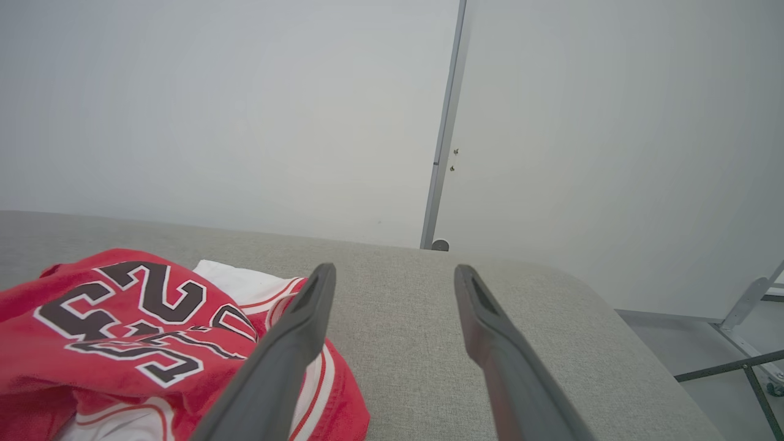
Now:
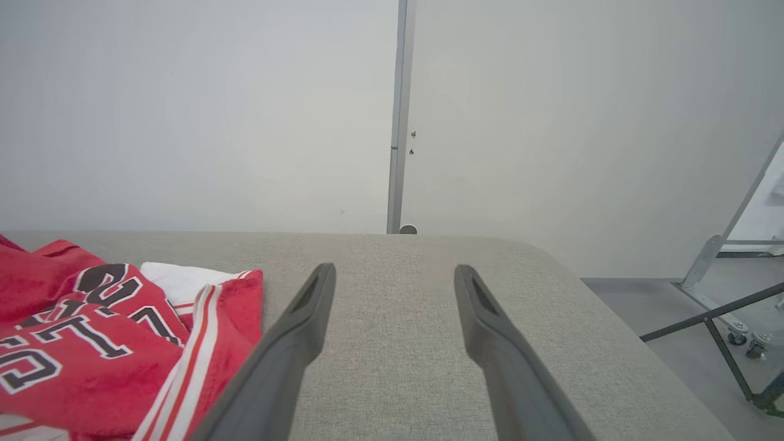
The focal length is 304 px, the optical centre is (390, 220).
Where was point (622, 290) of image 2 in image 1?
[657, 325]
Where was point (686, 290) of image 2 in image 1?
[724, 332]
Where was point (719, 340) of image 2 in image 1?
[758, 389]
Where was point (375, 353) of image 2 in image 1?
[417, 372]
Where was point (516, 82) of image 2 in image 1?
[564, 107]
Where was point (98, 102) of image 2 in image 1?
[164, 103]
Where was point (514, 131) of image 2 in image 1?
[557, 156]
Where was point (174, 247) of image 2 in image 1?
[227, 246]
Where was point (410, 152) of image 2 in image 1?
[451, 168]
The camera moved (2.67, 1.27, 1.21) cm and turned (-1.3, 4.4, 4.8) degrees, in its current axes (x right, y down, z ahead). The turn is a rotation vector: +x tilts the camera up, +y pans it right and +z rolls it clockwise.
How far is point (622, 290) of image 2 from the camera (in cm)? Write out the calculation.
Match in image 1: (657, 325)
Lens distortion: too large to triangulate
Estimated depth ≈ 109.9 cm
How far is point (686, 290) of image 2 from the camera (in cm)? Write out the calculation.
Match in image 1: (724, 332)
Lens distortion: too large to triangulate
Estimated depth ≈ 100.3 cm
